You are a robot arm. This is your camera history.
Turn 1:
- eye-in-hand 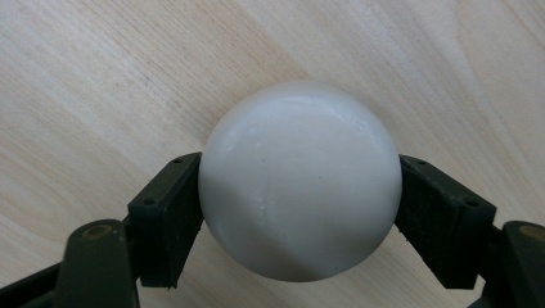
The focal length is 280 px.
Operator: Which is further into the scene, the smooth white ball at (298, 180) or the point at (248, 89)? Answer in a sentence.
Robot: As for the smooth white ball at (298, 180) and the point at (248, 89), the farther away is the point at (248, 89).
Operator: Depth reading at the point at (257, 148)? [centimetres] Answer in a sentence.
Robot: The range from the camera to the point at (257, 148) is 7.3 centimetres.
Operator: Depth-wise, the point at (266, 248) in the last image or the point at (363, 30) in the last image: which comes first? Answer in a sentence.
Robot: Looking at the point at (266, 248) in the last image and the point at (363, 30) in the last image, the camera sits closer to the point at (266, 248) in the last image.
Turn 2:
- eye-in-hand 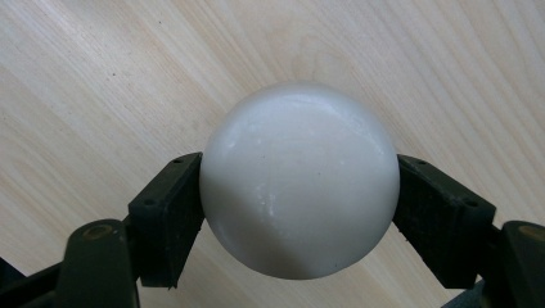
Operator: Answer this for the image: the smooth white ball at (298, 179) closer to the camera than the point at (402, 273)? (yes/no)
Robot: Yes
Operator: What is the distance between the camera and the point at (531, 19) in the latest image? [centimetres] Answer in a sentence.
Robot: The distance between the lens and the point at (531, 19) in the latest image is 17.4 centimetres.
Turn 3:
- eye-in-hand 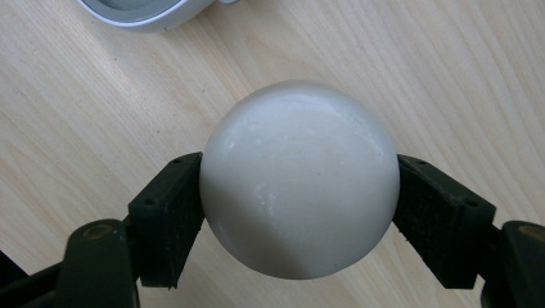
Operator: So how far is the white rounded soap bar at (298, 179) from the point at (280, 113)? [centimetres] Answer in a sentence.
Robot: The white rounded soap bar at (298, 179) and the point at (280, 113) are 1.8 centimetres apart.
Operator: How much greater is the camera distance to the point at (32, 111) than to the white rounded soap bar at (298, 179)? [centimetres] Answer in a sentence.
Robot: With the white rounded soap bar at (298, 179) set to zero depth, the point at (32, 111) sits at 11.3 centimetres.
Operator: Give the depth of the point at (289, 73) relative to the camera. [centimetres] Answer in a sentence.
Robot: The image puts the point at (289, 73) at a depth of 19.0 centimetres.
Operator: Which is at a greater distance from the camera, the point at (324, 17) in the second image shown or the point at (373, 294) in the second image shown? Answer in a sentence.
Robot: Of the pair the point at (324, 17) in the second image shown and the point at (373, 294) in the second image shown, the one farther out is the point at (373, 294) in the second image shown.
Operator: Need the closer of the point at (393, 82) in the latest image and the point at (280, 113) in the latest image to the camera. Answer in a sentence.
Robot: Weighing the point at (393, 82) in the latest image against the point at (280, 113) in the latest image for camera distance, the nearer is the point at (280, 113) in the latest image.
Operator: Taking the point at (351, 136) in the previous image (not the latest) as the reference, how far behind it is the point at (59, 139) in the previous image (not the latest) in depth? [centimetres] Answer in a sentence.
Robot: The additional distance from the camera to the point at (59, 139) in the previous image (not the latest), beyond the point at (351, 136) in the previous image (not the latest), is 10.6 centimetres.
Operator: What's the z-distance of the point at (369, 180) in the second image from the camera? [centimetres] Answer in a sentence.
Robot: Along the camera's viewing axis, the point at (369, 180) in the second image is 7.6 centimetres out.
